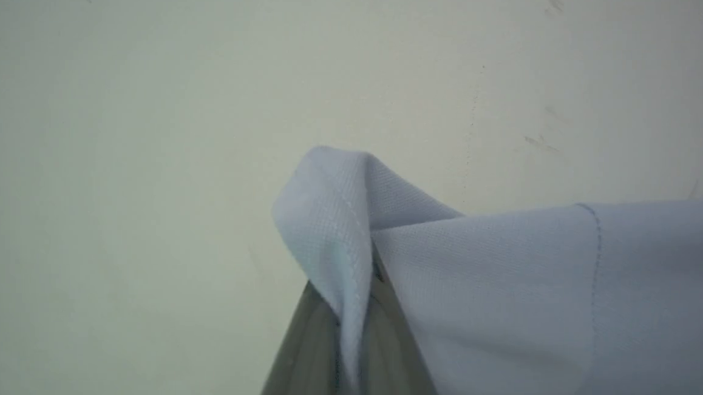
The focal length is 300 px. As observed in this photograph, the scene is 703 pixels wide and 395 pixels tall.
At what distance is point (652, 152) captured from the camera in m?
0.24

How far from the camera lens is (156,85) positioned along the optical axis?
0.962 ft

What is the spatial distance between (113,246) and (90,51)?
0.20 m

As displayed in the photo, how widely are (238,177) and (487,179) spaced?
9.36 inches

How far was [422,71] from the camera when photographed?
0.24m

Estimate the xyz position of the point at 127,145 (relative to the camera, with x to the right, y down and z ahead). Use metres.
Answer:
(-0.229, -0.053, 0.308)

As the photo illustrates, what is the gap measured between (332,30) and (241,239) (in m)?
0.23

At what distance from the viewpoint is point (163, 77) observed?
29.1cm

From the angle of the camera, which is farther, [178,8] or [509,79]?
[178,8]

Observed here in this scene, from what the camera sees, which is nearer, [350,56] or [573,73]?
[573,73]

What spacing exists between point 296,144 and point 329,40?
10.0 centimetres

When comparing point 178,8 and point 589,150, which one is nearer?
point 589,150

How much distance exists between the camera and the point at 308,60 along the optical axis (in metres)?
0.28

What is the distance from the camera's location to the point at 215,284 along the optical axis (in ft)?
1.12

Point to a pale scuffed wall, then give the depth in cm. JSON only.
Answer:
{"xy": [123, 134], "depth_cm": 30.4}

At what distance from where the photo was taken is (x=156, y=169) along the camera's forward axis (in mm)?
316

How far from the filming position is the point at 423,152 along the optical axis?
24.7 cm

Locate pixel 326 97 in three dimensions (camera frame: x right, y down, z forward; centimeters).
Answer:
(-2.2, -8.6, 26.4)
